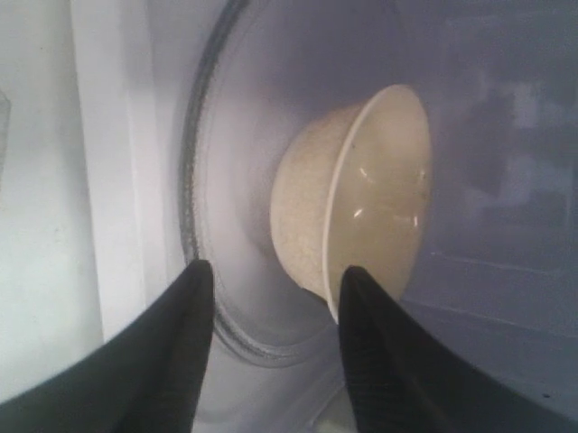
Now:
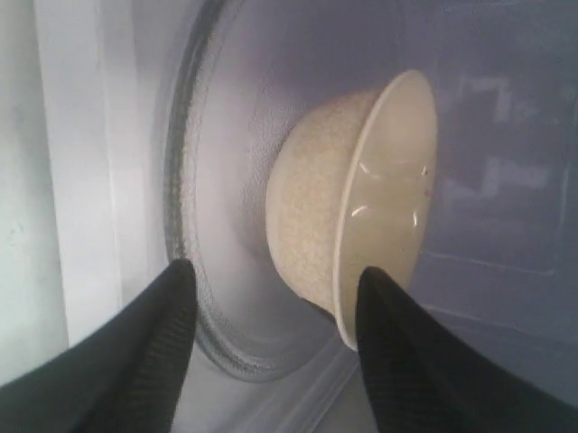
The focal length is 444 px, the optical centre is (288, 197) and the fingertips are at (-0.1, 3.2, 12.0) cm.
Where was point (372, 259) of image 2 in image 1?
[372, 256]
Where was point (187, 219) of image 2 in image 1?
[199, 218]
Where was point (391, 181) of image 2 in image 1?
[387, 185]
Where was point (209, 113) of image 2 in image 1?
[219, 126]
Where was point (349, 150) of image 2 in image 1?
[335, 156]
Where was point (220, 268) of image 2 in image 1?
[231, 261]
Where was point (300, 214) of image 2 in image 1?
[296, 212]
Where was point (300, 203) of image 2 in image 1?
[296, 203]
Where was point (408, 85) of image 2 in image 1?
[393, 97]
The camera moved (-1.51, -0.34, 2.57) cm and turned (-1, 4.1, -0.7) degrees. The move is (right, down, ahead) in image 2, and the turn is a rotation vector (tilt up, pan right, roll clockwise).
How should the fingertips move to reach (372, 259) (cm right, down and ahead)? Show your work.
Same point in image 1: (372, 256)
Lens distortion: small
With the camera's turn undone = (372, 256) rotated by (1, -4.1, 0.7) degrees = (339, 248)
Parallax in x = 339 - 372 = -33 px
Pixels from centre = 339 - 288 = 51 px
Depth = (focal length × move right - pixels from centre × move ahead) / parallax = (444 × (-1.51) - 51 × 2.57) / (-33) = (-670.44 - 131.07) / (-33) = -801.51 / (-33) = 24.3 cm
Right of the camera = (x - centre x) × depth / focal length = (372 - 288) × 24.3 / 444 = 4.6 cm
Down from the camera = (y - centre y) × depth / focal length = (259 - 197) × 24.3 / 444 = 3.4 cm
From the fingertips = (right, down, depth) - fingertips = (4.6, 3.4, 24.3) - (-0.1, 3.2, 12.0) = (4.7, 0.2, 12.3) cm
Between the fingers? no
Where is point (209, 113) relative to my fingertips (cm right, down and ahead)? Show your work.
Same point in image 1: (219, 126)
Lens distortion: small
With the camera's turn undone = (219, 126) rotated by (1, -4.1, 0.7) degrees = (187, 116)
Parallax in x = 187 - 209 = -22 px
Pixels from centre = 187 - 288 = -101 px
Depth = (focal length × move right - pixels from centre × move ahead) / parallax = (444 × (-1.51) - (-101) × 2.57) / (-22) = (-670.44 - (-259.57)) / (-22) = -410.87 / (-22) = 18.7 cm
Right of the camera = (x - centre x) × depth / focal length = (209 - 288) × 18.7 / 444 = -3.3 cm
Down from the camera = (y - centre y) × depth / focal length = (113 - 197) × 18.7 / 444 = -3.5 cm
From the fingertips = (right, down, depth) - fingertips = (-3.3, -3.5, 18.7) - (-0.1, 3.2, 12.0) = (-3.2, -6.7, 6.7) cm
Between the fingers? no
